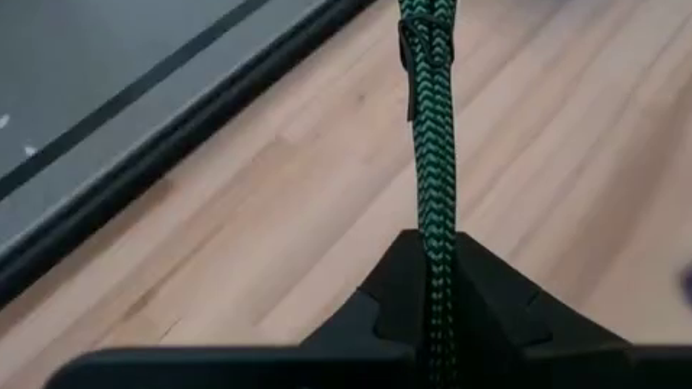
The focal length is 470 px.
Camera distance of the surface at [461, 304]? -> Roughly 8.5cm.
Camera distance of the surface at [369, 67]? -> Roughly 37.4cm.
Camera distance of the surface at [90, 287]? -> Roughly 32.3cm.
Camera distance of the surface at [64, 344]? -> Roughly 30.7cm.
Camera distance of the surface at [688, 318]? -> Roughly 25.4cm.
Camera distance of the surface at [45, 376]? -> Roughly 29.9cm.
